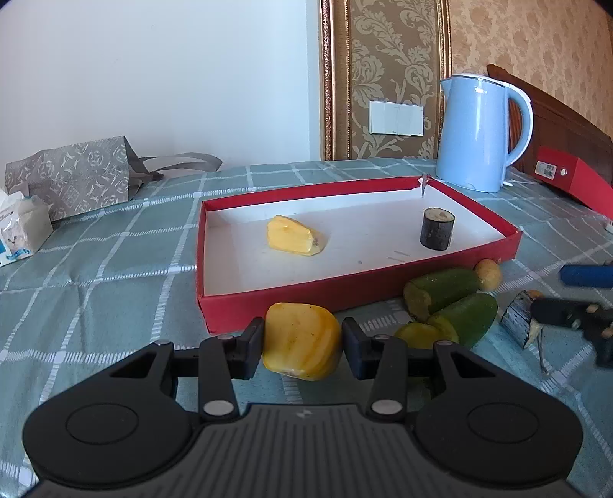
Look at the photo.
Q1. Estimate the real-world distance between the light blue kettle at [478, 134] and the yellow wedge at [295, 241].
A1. 17.5 inches

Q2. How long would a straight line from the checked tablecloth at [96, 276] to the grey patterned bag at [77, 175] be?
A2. 10.7 inches

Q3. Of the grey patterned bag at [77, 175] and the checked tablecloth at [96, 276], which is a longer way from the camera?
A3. The grey patterned bag

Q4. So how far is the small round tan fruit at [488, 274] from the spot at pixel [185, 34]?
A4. 31.9 inches

